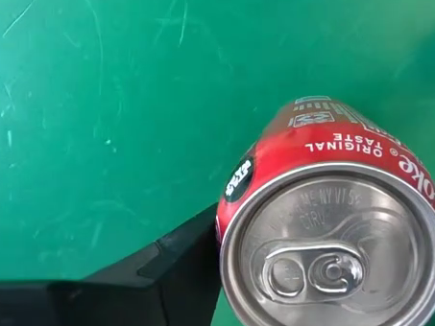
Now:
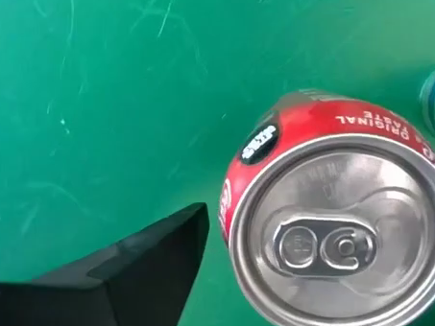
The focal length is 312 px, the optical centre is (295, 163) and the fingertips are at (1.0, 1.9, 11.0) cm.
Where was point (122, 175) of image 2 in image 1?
[169, 184]
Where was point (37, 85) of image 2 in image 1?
[82, 112]
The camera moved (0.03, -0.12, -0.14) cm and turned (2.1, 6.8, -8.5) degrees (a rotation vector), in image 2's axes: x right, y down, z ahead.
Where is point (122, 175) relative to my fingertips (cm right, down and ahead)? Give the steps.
Same point in image 1: (169, 184)
Lens distortion: small
Corrected for the turn = (169, 184) rotated by (-2.1, -6.8, 8.5) degrees = (121, 174)
Parallax in x = 121 − 122 = -1 px, too small to triangulate
Depth ≈ 19.4 cm
Right of the camera ≈ -10.9 cm
Down from the camera ≈ 0.8 cm
Offset = (right, down, depth) − fingertips = (-10.9, 0.8, 19.4) − (1.0, 1.9, 11.0) = (-11.9, -1.1, 8.4) cm
Would closing now pinch that exact spot? no
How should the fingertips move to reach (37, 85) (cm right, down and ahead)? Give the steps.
Same point in image 1: (82, 112)
Lens distortion: small
Corrected for the turn = (82, 112) rotated by (-2.1, -6.8, 8.5) degrees = (35, 83)
Parallax in x = 35 − 37 = -2 px, too small to triangulate
Depth ≈ 17.9 cm
Right of the camera ≈ -15.0 cm
Down from the camera ≈ -4.5 cm
Offset = (right, down, depth) − fingertips = (-15.0, -4.5, 17.9) − (1.0, 1.9, 11.0) = (-16.0, -6.4, 6.9) cm
Would closing now pinch that exact spot? no
